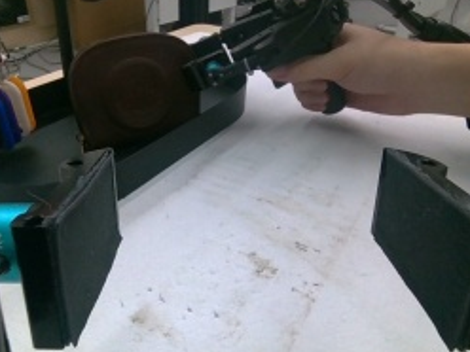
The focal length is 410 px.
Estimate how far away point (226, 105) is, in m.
0.371
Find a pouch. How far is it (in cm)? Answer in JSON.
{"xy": [131, 88], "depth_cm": 31.8}
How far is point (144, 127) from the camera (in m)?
0.336
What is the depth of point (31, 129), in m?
0.333
